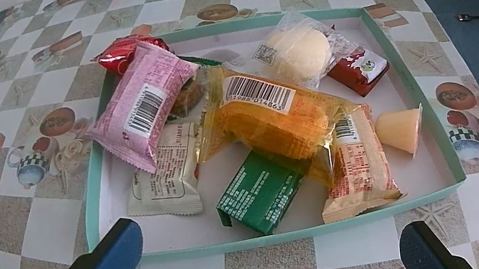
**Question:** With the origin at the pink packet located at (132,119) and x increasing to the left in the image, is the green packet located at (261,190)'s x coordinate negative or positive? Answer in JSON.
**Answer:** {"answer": "negative"}

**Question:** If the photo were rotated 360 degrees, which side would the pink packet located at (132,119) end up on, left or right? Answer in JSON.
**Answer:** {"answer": "left"}

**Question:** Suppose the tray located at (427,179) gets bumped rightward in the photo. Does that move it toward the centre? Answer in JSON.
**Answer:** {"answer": "no"}

